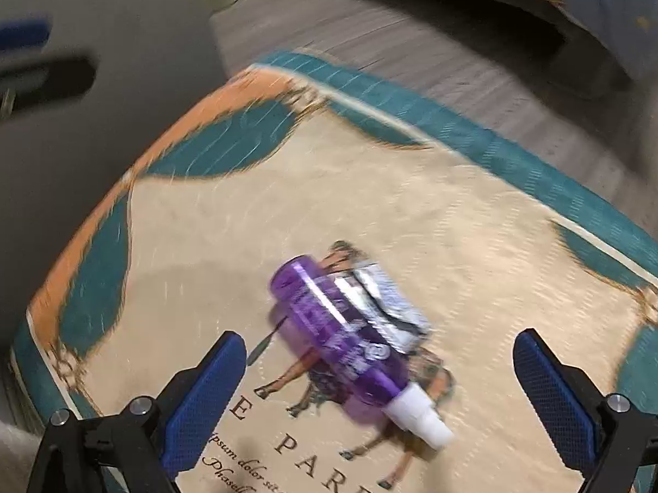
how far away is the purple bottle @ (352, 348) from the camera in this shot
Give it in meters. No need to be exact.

The camera is 0.16 meters from the purple bottle @ (352, 348).

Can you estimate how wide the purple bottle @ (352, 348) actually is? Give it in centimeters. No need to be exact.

About 3 centimeters.

